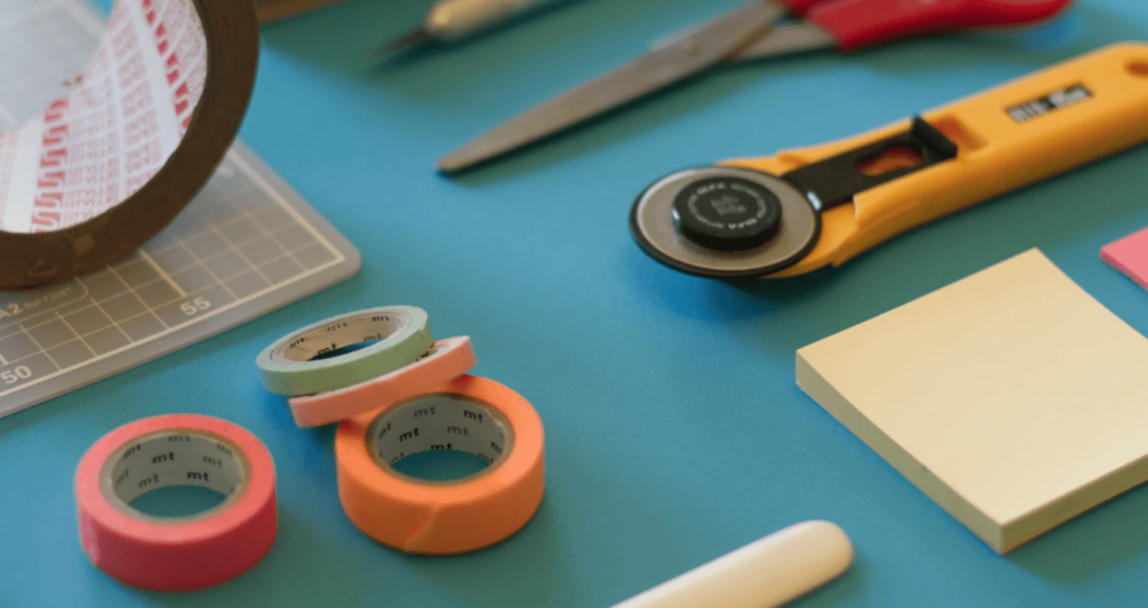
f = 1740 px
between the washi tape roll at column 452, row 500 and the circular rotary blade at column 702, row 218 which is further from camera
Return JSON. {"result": "circular rotary blade"}
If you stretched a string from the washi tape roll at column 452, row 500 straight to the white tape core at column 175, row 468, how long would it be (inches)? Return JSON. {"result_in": 2.8}
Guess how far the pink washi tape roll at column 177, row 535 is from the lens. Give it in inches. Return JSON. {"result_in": 14.7}
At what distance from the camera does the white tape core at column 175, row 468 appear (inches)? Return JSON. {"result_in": 15.9}
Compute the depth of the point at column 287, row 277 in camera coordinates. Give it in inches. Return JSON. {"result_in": 18.4}
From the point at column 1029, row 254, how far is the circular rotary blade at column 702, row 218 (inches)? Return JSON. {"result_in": 3.5}
